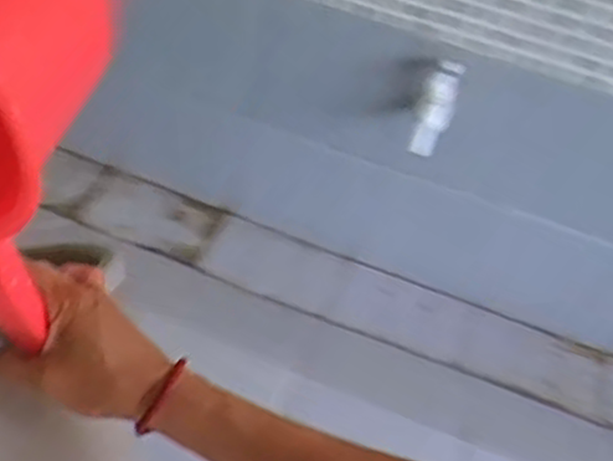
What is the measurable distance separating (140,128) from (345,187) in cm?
32.3

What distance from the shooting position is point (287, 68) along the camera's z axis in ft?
3.655

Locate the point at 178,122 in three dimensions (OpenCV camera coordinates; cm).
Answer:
(-19.1, -16.1, 121.5)

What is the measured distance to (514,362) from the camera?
1.275 metres

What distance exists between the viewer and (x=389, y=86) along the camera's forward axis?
42.68 inches

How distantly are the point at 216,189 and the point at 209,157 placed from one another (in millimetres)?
58

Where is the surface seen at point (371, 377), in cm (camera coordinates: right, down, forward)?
(8.9, 20.0, 113.7)

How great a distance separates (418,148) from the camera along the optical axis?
41.35 inches

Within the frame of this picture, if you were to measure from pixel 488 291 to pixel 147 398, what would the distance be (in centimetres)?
85.3

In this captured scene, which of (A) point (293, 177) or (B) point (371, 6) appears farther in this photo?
(A) point (293, 177)

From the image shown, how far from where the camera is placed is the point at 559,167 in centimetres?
106.5

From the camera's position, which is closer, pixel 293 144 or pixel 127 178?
pixel 293 144

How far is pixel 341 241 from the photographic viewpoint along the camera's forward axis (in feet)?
4.144

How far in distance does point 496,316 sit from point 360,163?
31.5cm

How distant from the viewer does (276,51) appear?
3.613 ft

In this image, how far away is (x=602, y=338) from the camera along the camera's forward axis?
120.3 centimetres

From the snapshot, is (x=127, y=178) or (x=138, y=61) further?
(x=127, y=178)

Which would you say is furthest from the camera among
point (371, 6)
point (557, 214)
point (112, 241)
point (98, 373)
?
point (112, 241)

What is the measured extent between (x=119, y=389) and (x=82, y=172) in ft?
2.985

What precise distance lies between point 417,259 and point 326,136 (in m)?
0.235

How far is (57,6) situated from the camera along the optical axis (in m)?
0.399

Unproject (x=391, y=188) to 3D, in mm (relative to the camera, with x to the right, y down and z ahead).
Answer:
(120, -60, 1180)

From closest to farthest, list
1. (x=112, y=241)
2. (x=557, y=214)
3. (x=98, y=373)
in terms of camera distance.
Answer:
(x=98, y=373), (x=557, y=214), (x=112, y=241)
